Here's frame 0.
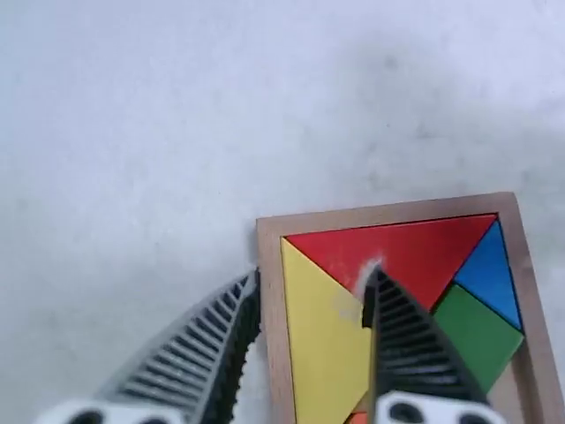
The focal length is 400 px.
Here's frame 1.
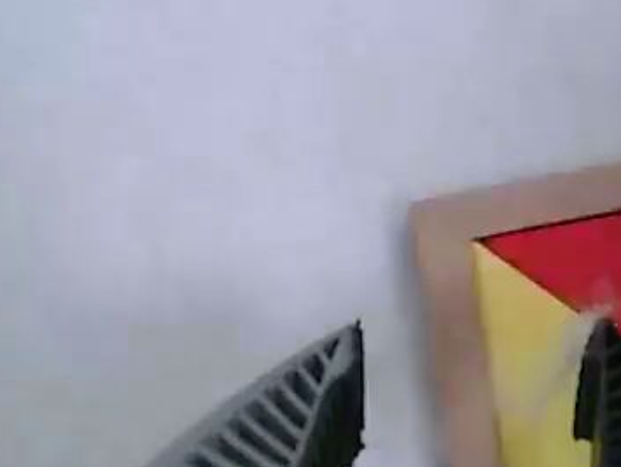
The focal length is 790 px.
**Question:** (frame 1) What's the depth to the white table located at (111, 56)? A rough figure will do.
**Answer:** 18cm

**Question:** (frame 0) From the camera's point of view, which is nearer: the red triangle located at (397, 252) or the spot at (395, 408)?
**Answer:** The spot at (395, 408)

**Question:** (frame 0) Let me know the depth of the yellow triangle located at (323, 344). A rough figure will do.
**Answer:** 17cm

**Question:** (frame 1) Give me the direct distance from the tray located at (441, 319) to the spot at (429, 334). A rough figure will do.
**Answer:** 1cm

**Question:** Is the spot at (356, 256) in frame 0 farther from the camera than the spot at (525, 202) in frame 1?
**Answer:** Yes

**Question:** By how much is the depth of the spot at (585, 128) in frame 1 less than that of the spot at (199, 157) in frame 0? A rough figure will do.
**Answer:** 4cm

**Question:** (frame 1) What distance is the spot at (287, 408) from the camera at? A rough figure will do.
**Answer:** 11cm

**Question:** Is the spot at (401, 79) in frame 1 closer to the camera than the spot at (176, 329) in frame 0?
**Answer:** No

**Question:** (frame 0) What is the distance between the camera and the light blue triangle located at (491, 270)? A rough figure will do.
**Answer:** 17cm

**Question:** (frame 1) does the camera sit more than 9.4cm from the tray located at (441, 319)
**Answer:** Yes

